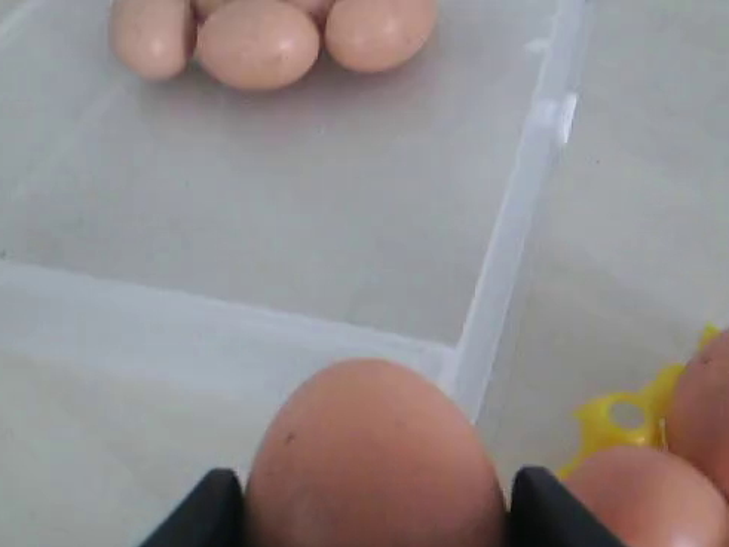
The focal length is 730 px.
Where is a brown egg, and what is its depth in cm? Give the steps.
Pixel: (374, 516)
Opposite edges: (245, 536), (504, 536)
Span in the image = 504 - 245 = 259 px
Physical span ≈ 3.8 cm
Depth = focal length × physical span / span in the image = 730 × 3.8 / 259 = 10.7 cm
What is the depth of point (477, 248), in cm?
30.5
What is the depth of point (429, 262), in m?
0.30
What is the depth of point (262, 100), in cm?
37.8
